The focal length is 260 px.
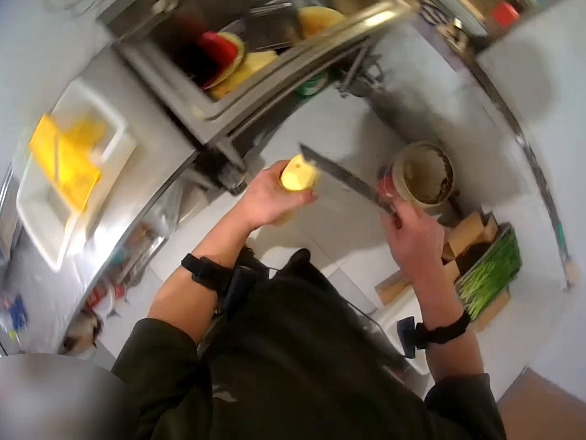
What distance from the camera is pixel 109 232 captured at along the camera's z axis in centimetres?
54.9

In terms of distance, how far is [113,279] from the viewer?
932mm

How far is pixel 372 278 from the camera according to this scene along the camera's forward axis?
4.300 feet

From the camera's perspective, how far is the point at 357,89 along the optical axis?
1.268 m

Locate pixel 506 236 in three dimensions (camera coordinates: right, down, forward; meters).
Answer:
(1.081, 0.072, 0.959)

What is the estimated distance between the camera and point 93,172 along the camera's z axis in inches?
16.13

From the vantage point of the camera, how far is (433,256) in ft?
1.052

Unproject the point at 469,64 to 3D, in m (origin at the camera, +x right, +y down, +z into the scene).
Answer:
(0.581, -0.540, 0.588)

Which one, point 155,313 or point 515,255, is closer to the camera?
point 155,313

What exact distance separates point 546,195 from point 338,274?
1.128 meters

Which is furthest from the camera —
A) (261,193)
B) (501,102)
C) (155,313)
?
(501,102)

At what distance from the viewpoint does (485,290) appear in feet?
3.307

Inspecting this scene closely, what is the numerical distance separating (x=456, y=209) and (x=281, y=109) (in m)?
1.186

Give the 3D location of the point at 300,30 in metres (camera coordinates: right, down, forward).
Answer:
(0.013, -0.681, 0.732)

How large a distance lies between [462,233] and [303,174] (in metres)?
0.994

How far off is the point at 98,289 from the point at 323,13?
4.840 feet

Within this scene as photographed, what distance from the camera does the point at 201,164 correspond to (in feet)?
3.123

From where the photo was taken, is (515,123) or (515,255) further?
(515,255)

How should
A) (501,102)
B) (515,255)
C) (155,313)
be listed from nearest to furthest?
1. (155,313)
2. (501,102)
3. (515,255)

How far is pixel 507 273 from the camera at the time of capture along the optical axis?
0.988 m

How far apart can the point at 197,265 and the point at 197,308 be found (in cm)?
5.8

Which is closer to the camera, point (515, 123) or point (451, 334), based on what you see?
point (451, 334)

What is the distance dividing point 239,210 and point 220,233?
0.042 meters
